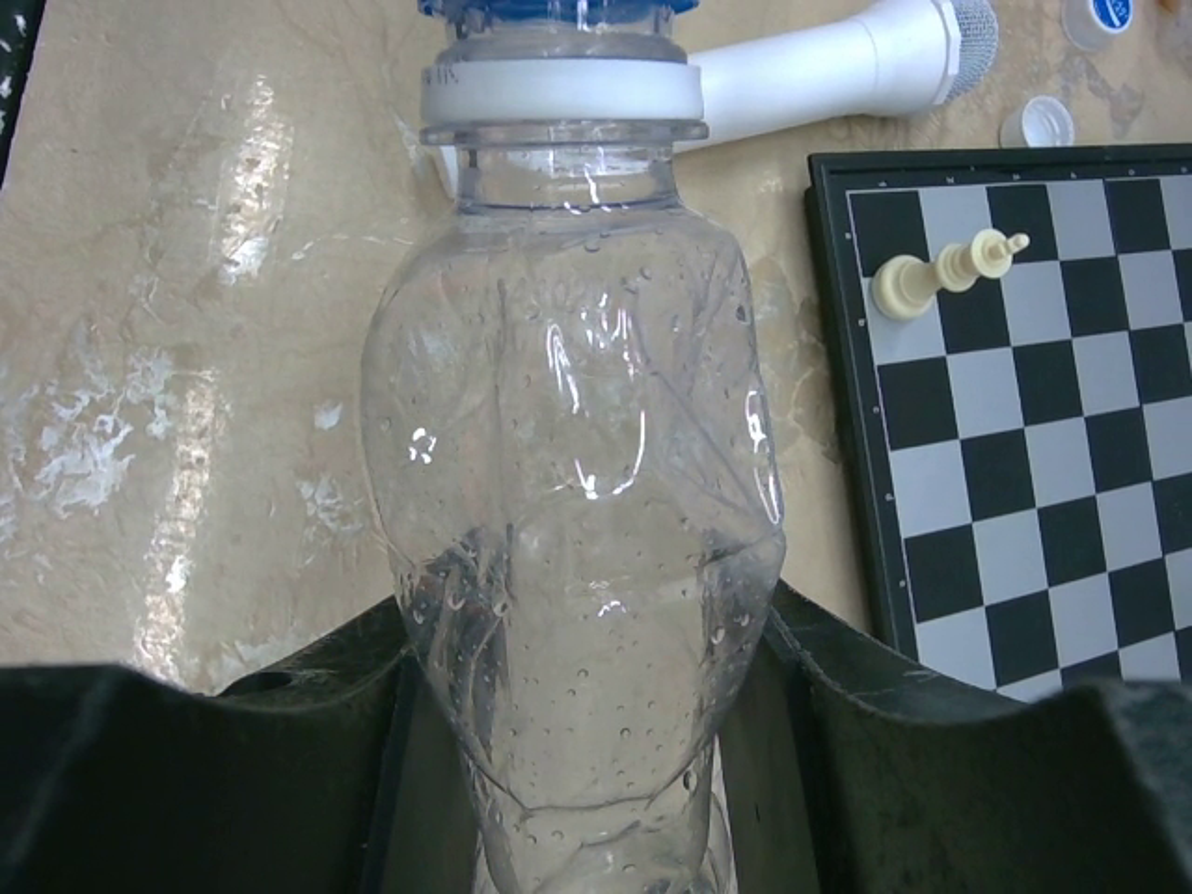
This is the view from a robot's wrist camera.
If the white cap at (1040, 121) is dragged toward the bottle at (565, 418), which side of the white cap at (1040, 121) trails, right or left? Right
Turn the picture a full 360 degrees. Is the bottle at (565, 418) now to the right or left of the white cap at (1040, 121)? Left
